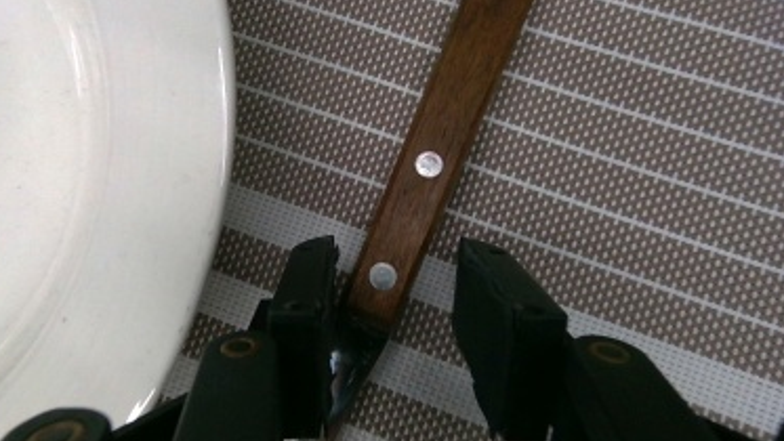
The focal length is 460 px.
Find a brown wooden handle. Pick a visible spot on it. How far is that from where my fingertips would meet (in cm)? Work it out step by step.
Where the fingertips would meet: pixel (386, 274), depth ≈ 11.2 cm
Brown wooden handle: pixel (490, 13), depth ≈ 9.5 cm
Forward = object depth - fingertip depth = 9.5 - 11.2 = -1.7 cm
Right of the fingertips ≈ 2.1 cm
Down from the fingertips ≈ -5.6 cm
Distance = sqrt(forward^2 + right^2 + down^2) = sqrt((-1.7)^2 + 2.1^2 + (-5.6)^2) = 6.2 cm
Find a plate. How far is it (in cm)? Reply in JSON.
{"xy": [70, 80], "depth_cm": 11.4}
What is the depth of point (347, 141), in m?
0.118
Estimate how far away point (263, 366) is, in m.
0.061
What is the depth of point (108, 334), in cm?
8.9
